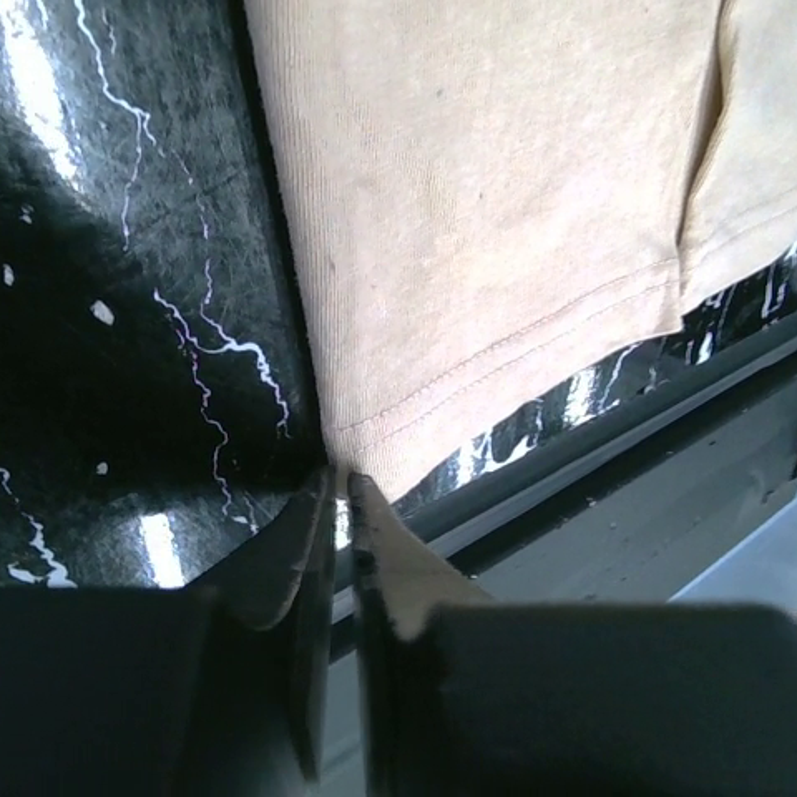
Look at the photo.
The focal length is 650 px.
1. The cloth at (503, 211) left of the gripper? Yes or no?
No
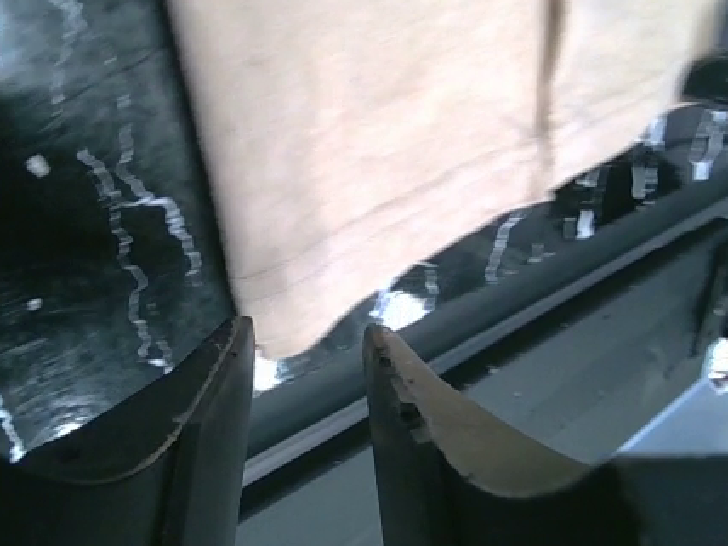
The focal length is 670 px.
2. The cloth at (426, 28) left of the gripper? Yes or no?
No
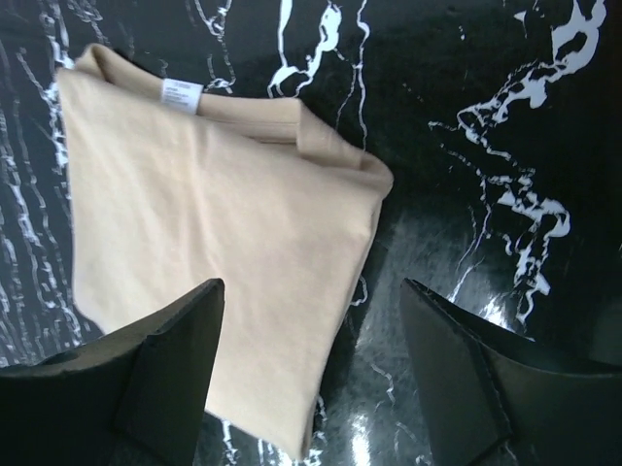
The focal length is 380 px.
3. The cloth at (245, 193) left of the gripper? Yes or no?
Yes
